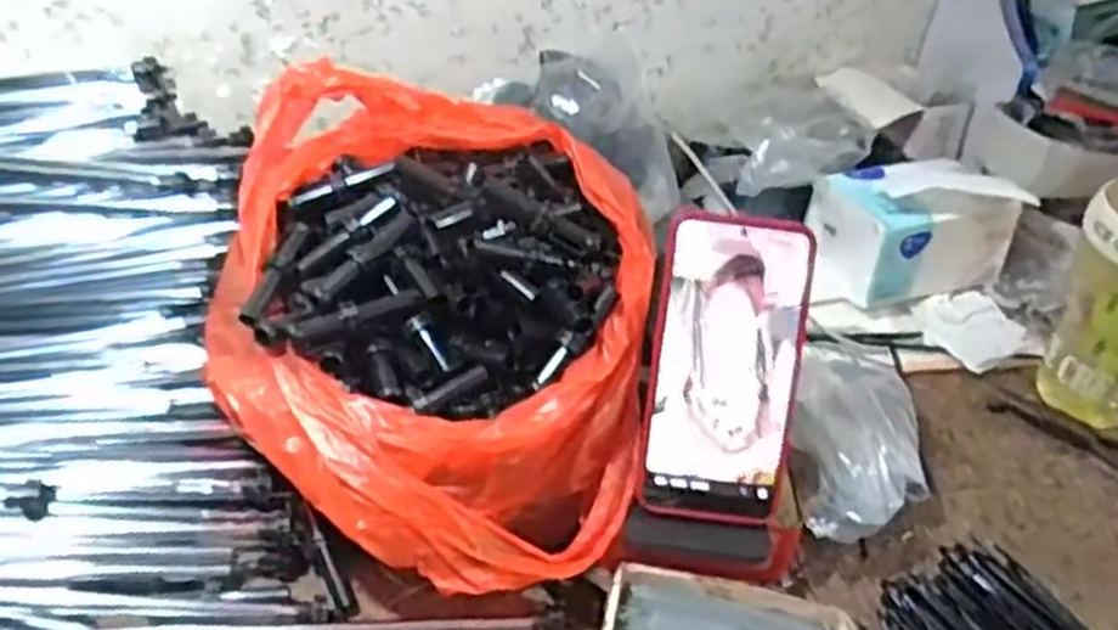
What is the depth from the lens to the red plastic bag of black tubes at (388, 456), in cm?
54.5
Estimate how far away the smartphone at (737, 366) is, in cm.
51.0
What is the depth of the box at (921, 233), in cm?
77.7
